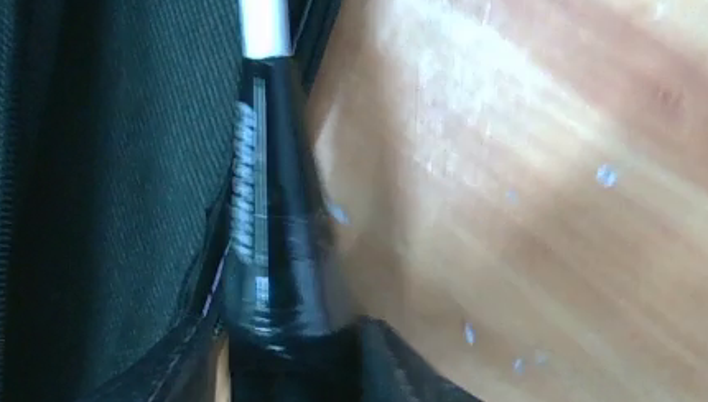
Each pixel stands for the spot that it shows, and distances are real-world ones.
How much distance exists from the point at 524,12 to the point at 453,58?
0.014 meters

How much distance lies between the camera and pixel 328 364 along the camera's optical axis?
132mm

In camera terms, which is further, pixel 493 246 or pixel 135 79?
pixel 135 79

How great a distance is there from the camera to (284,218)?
0.126m

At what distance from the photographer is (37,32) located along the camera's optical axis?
155 millimetres

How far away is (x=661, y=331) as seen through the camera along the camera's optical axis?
0.416 feet

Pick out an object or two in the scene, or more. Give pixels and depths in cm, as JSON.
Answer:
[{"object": "racket handle", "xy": [270, 234], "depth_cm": 12.6}]

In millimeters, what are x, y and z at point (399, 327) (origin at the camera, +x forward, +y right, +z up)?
(148, 9, -27)

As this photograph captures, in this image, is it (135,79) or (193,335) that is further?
(135,79)

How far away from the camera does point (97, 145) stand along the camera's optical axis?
0.164 m

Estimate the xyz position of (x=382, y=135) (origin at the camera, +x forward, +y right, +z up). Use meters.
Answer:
(0.141, 0.005, 0.013)

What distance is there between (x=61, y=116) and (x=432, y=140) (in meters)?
0.088

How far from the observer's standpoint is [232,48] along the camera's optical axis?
0.478 ft

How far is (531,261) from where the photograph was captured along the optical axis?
13.4 centimetres

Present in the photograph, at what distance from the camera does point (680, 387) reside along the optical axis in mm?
127

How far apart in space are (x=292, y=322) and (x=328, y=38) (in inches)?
2.20

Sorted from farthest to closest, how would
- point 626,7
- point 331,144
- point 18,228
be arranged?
1. point 18,228
2. point 331,144
3. point 626,7

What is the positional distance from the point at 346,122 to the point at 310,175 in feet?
0.066
